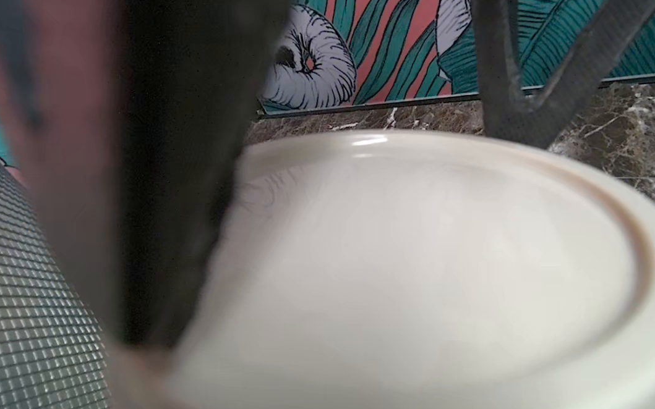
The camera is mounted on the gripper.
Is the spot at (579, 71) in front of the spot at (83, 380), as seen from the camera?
Yes.
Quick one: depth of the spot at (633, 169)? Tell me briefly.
34.3 cm from the camera.
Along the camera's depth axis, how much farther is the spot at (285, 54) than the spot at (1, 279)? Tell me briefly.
By about 50.8 cm.
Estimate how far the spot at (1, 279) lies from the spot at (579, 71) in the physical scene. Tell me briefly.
roughly 20.9 cm
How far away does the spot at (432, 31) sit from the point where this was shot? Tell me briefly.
Estimated at 55.0 cm.
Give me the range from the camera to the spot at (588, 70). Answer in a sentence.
It's 7.4 cm away.
